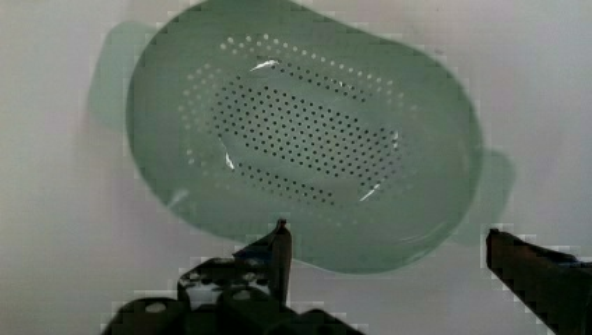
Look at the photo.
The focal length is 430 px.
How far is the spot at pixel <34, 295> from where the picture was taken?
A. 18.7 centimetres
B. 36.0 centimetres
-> B.
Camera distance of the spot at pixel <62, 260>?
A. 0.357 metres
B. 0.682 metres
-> A.
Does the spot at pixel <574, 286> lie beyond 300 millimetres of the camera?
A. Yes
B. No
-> B.
